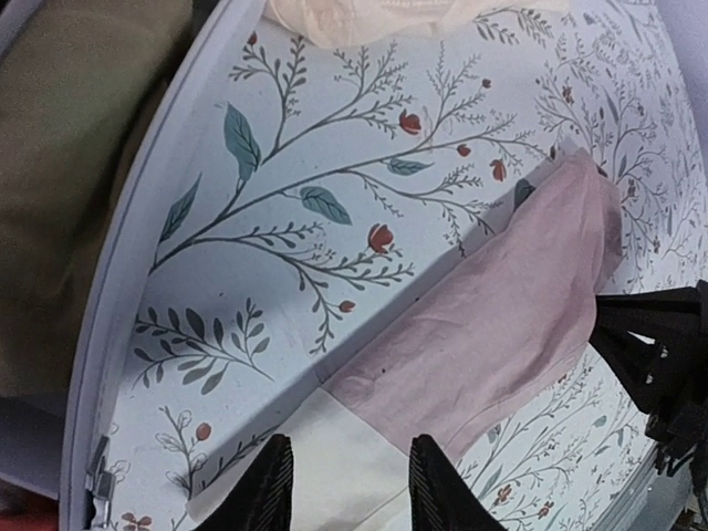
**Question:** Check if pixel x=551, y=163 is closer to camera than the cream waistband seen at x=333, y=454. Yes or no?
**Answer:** no

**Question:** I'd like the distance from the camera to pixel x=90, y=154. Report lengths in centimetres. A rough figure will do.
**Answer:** approximately 7 centimetres

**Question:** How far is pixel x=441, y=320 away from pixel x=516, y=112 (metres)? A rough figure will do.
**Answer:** approximately 0.12 metres

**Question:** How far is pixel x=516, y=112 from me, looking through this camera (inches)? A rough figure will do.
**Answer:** approximately 7 inches

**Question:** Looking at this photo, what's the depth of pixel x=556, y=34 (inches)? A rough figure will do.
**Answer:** approximately 8 inches

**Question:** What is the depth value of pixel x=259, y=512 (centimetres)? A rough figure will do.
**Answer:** approximately 6 centimetres

